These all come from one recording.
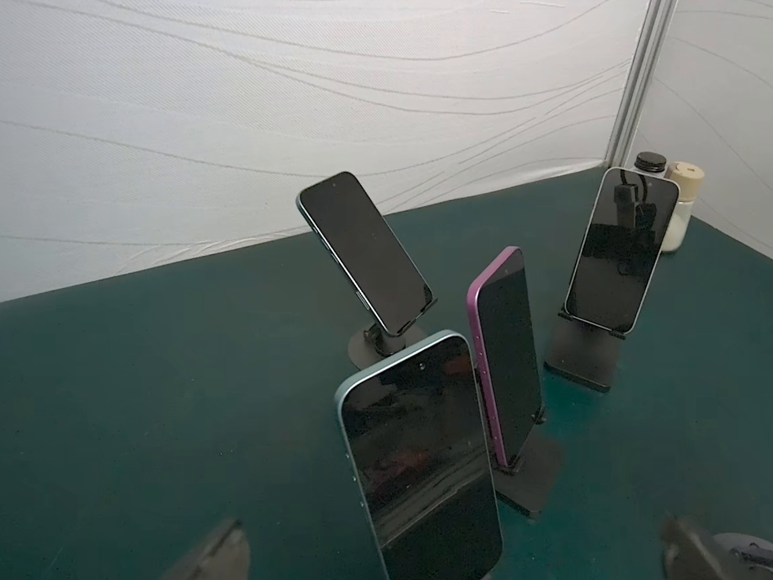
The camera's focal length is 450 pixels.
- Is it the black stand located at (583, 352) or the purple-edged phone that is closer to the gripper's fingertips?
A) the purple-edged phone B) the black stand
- A) the purple-edged phone
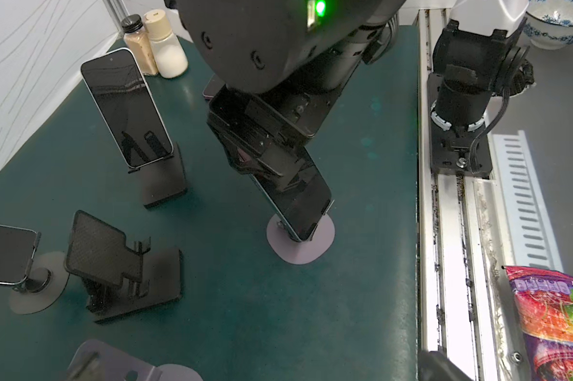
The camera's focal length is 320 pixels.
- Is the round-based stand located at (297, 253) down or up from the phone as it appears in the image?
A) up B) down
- B) down
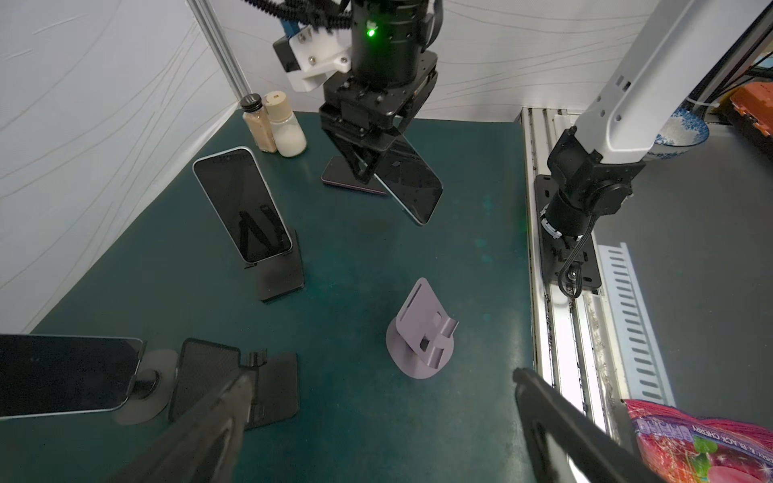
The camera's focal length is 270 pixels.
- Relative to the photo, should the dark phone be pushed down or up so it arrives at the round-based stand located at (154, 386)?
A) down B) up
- A) down
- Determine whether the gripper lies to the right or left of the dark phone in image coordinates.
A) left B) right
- B) right
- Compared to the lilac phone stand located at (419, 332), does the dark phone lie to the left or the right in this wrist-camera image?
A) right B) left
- B) left
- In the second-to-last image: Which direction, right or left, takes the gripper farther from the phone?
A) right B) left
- A) right
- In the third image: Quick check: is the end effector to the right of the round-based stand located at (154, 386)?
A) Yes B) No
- A) Yes
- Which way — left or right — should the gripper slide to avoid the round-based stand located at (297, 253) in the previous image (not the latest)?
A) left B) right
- A) left
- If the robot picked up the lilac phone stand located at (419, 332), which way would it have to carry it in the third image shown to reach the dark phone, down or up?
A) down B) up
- B) up
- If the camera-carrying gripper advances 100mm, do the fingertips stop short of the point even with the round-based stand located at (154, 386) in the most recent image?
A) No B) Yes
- B) Yes
